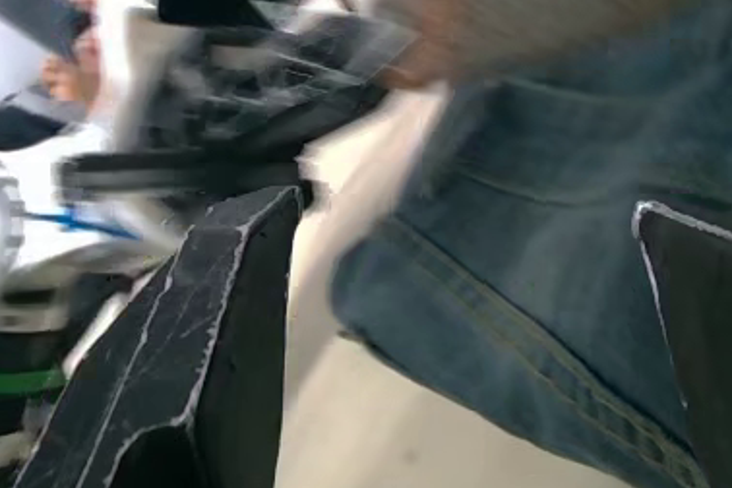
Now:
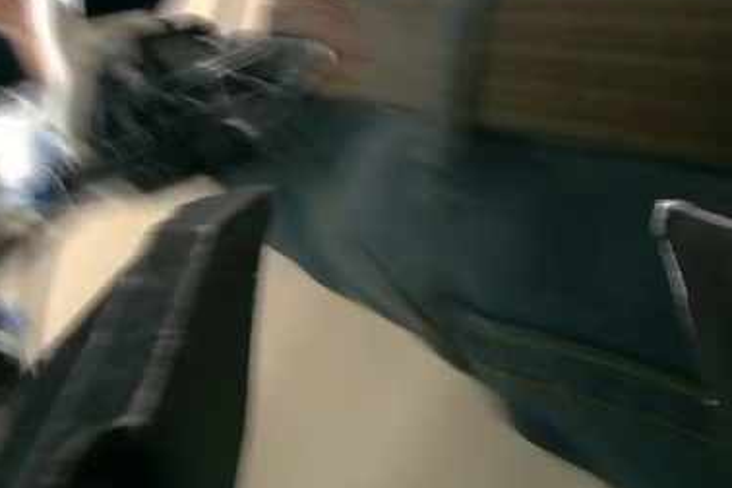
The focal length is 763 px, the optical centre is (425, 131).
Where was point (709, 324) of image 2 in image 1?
on the gripper
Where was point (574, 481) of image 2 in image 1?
out of view
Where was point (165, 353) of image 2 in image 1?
on the gripper
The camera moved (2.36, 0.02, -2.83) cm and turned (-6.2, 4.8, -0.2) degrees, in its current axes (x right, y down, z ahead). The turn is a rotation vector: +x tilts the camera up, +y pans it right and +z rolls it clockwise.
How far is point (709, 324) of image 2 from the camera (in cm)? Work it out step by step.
Same point in image 1: it moves with the camera, so can't triangulate
Estimated depth ≈ 9.2 cm
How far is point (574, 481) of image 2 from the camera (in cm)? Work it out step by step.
Same point in image 1: out of view, so can't triangulate
Estimated depth ≈ 16.5 cm
